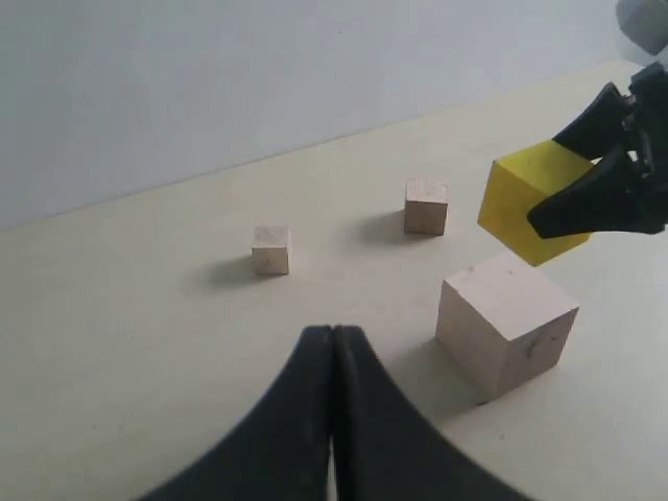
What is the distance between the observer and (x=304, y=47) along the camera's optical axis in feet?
2.332

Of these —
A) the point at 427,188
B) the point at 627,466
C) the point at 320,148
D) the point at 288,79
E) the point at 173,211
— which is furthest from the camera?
the point at 320,148

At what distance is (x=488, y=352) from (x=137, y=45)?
51.6 centimetres

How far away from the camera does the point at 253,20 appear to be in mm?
659

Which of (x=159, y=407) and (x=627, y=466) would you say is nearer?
(x=627, y=466)

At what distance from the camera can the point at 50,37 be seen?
22.42 inches

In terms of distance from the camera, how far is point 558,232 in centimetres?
29.8

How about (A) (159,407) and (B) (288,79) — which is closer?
(A) (159,407)

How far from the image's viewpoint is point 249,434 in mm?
73

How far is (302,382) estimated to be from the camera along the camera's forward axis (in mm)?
89

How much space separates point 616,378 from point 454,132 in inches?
18.45

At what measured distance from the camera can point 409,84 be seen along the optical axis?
82.9 cm

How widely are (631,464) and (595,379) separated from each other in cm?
7.8

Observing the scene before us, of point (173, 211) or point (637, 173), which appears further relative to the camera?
point (173, 211)

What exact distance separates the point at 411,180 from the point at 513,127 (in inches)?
11.47

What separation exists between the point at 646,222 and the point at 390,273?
0.323m

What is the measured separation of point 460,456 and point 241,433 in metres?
0.030

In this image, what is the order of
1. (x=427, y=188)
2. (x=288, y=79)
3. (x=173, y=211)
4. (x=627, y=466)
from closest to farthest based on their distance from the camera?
(x=627, y=466)
(x=427, y=188)
(x=173, y=211)
(x=288, y=79)

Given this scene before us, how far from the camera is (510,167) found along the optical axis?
0.316 meters

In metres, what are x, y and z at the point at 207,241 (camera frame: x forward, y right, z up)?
(0.630, -0.153, -0.018)

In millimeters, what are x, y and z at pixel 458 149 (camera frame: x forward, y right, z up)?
(784, 193, 118)

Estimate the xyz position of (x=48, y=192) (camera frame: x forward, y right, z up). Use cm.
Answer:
(66.3, -36.3, 4.4)

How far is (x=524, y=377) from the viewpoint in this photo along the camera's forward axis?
0.453 meters
